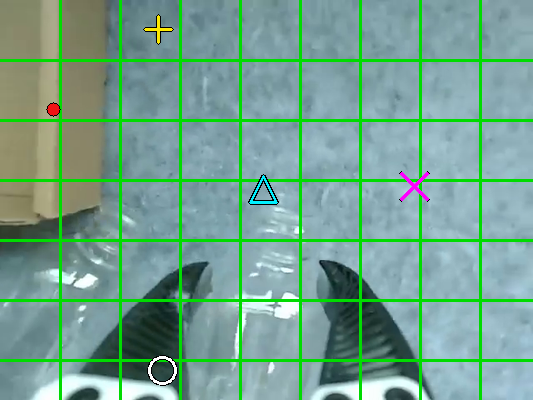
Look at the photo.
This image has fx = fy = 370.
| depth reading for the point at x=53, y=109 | 113 mm |
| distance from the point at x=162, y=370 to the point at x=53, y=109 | 84 mm |
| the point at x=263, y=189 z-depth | 160 mm |
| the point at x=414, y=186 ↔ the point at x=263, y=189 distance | 65 mm |
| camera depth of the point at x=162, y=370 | 78 mm |
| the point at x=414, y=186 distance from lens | 161 mm |
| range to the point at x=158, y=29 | 154 mm |
